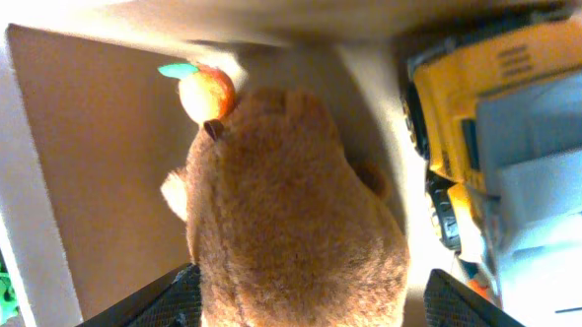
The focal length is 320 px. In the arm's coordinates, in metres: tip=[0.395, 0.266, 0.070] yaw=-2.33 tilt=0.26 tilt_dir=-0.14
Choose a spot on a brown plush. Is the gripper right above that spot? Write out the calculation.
Brown plush: pixel (298, 242)
Going straight down, the gripper lands at: (309, 293)
Error right in the picture ~ -0.004 m
Error up in the picture ~ 0.016 m
Picture right, in the arm's axes = (cos(yaw), sin(yaw)) = (cos(-2.33), sin(-2.33)) = (-0.688, -0.725)
Picture up, in the arm's axes = (-sin(yaw), cos(yaw)) = (0.725, -0.688)
Move = error right * picture right + error up * picture up = -0.004 * (-0.688, -0.725) + 0.016 * (0.725, -0.688) = (0.014, -0.008) m
Target = tip + move = (0.395, 0.266) + (0.014, -0.008) = (0.409, 0.258) m
Distance to move = sqrt(0.014**2 + (-0.008)**2) = 0.016 m
Lined up (within 0.02 m)? 0.016 < 0.02, so yes
